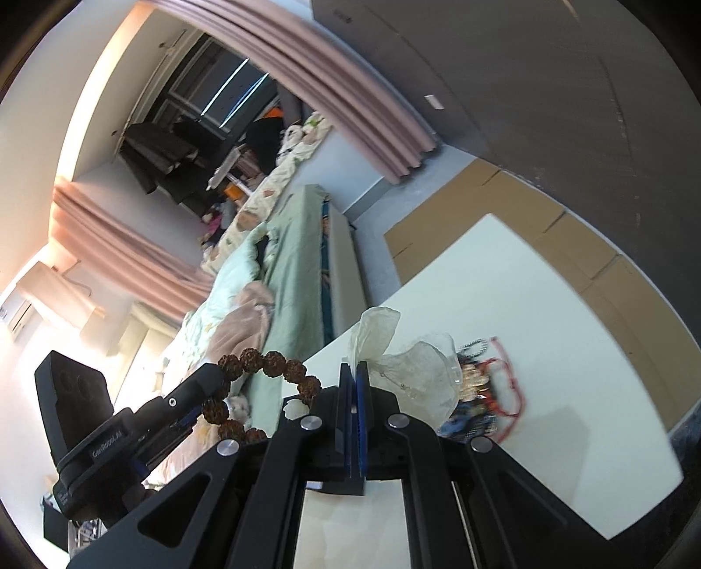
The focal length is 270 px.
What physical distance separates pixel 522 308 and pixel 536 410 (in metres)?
0.097

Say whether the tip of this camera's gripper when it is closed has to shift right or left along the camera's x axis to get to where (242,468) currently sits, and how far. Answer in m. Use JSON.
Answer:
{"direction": "left", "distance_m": 0.032}

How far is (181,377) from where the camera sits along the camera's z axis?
46.30 inches

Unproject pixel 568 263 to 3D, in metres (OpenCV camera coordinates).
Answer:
(0.620, -0.104, 0.577)

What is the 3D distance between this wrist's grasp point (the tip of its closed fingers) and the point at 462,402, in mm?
126

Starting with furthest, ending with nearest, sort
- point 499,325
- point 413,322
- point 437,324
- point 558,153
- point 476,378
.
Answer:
point 558,153, point 413,322, point 437,324, point 499,325, point 476,378

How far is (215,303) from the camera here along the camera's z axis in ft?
3.342

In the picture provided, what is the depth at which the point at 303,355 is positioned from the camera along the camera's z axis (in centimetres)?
59.1

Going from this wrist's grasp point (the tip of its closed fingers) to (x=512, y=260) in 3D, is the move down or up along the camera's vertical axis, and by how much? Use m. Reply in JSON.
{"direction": "up", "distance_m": 0.079}

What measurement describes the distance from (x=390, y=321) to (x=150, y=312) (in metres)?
2.815

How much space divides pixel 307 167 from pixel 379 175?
1.580 feet

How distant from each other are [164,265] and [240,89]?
1835mm

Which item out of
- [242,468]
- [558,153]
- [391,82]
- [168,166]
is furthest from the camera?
[168,166]

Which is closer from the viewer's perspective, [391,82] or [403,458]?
[403,458]

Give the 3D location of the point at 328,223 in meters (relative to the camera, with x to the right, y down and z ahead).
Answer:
(-0.117, -0.406, 1.376)

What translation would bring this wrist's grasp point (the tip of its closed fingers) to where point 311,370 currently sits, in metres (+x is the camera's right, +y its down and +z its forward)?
(-0.066, 0.079, 0.304)

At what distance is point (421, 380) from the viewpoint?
13.3cm

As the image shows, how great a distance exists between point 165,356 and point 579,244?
2111mm

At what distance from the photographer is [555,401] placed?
152mm

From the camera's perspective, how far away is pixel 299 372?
15.8 cm

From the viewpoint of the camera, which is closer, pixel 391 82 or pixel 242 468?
pixel 242 468

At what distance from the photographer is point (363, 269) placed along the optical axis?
141.0 centimetres

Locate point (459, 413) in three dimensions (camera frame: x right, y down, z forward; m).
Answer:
(0.089, 0.093, 0.194)

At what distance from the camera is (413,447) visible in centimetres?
6.5

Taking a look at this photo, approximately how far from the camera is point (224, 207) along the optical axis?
7.364 feet

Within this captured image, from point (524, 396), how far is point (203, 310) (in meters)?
1.435

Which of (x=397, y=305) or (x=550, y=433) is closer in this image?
(x=550, y=433)
